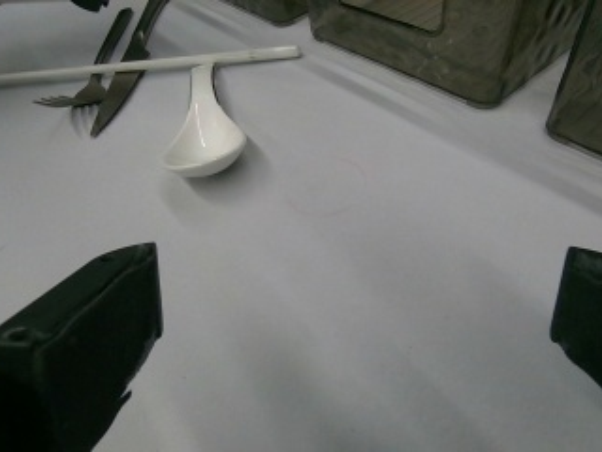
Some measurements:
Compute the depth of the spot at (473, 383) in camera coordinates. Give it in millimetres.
129 mm

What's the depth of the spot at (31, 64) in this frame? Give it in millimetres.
340 mm

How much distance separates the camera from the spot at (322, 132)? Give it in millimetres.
222 mm

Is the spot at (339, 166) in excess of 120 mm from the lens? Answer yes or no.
yes

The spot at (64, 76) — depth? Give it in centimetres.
30.9 cm

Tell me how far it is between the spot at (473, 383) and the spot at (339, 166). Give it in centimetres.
11.5 cm

